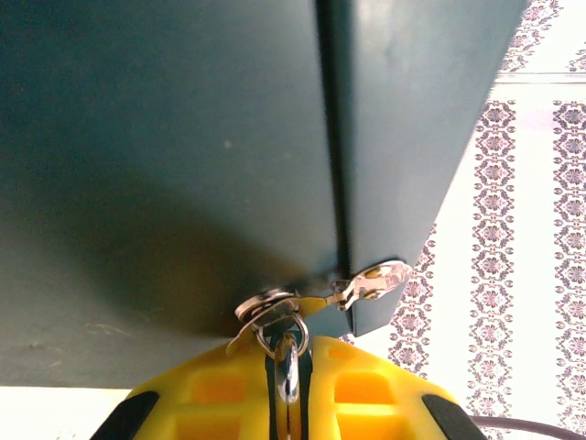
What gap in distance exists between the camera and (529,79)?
682 millimetres

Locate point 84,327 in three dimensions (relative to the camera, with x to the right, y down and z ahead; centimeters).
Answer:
(-4.1, 2.1, 7.3)

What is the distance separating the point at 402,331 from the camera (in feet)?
2.15

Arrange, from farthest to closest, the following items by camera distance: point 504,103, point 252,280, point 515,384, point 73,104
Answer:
point 504,103 > point 515,384 > point 252,280 > point 73,104

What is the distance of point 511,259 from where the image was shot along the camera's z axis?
64.5 centimetres

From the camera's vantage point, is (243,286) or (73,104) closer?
(73,104)

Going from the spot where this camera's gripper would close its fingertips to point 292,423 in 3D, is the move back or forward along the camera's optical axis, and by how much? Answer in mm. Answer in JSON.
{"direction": "back", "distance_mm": 29}

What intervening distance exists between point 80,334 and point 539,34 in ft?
2.51

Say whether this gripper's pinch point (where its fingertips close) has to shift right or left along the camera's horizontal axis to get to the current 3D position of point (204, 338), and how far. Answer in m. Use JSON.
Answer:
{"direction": "left", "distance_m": 0.021}

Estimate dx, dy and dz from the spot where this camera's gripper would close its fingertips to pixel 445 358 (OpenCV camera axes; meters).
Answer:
(0.279, 0.205, 0.537)

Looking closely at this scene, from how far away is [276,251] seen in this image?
0.210ft

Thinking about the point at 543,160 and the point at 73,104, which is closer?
the point at 73,104

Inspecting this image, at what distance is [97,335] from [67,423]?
0.11 m

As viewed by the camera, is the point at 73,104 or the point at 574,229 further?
the point at 574,229

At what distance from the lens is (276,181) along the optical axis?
0.166 feet

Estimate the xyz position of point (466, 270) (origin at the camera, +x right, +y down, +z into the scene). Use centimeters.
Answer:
(32.9, 8.8, 65.7)

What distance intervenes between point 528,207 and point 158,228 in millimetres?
764

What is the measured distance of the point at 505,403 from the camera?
1.958ft

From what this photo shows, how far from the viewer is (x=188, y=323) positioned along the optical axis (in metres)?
0.08

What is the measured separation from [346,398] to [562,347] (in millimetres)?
715

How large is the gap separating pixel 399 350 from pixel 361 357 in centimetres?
63.5

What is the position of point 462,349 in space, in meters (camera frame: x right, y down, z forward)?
(0.309, 0.222, 0.628)

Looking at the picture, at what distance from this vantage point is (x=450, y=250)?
671mm

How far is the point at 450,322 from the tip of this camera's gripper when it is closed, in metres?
0.64

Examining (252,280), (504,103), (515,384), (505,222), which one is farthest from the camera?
(504,103)

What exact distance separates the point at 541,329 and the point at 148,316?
2.390ft

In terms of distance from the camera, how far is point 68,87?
0.111 feet
